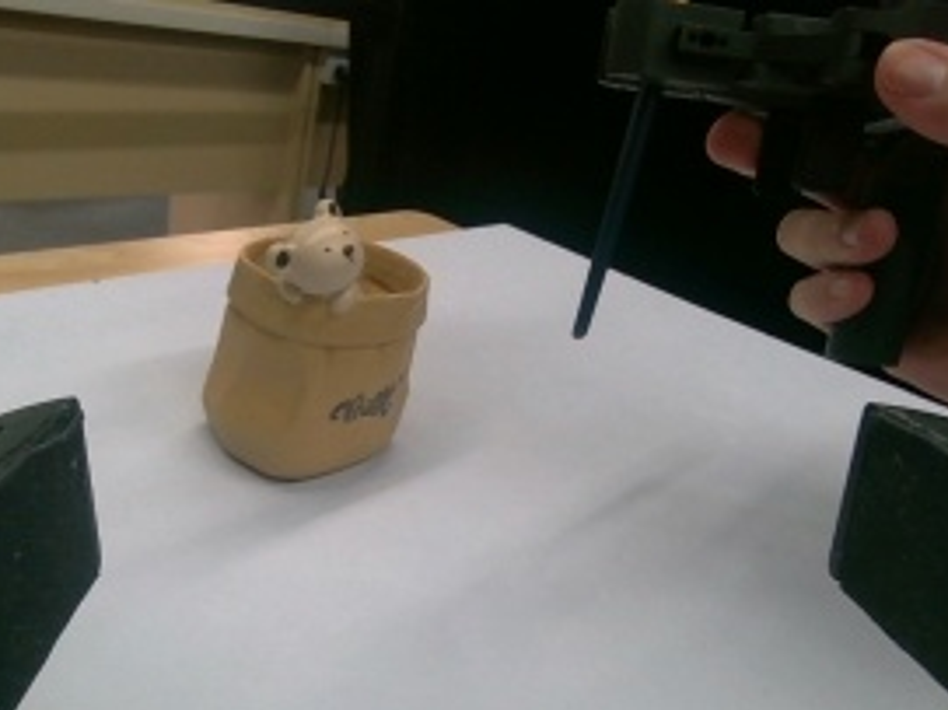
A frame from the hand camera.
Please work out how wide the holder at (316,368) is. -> 7.6cm
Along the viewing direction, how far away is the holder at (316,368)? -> 27.5cm
